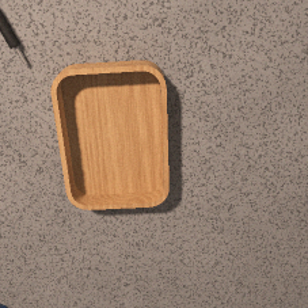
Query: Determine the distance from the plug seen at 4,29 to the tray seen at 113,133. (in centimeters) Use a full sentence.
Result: The Euclidean distance from the plug seen at 4,29 to the tray seen at 113,133 measures 13.4 centimeters.
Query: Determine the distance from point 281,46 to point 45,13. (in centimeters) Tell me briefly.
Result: The Euclidean distance from point 281,46 to point 45,13 measures 21.4 centimeters.
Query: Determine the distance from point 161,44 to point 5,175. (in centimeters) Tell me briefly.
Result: The Euclidean distance from point 161,44 to point 5,175 measures 20.8 centimeters.
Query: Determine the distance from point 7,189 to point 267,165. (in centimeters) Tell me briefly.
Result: The Euclidean distance from point 7,189 to point 267,165 measures 27.7 centimeters.
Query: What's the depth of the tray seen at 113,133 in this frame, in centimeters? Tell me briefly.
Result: The depth of the tray seen at 113,133 is 42.1 centimeters.
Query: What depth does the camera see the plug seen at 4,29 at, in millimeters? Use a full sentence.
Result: The plug seen at 4,29 is at a depth of 377 millimeters.
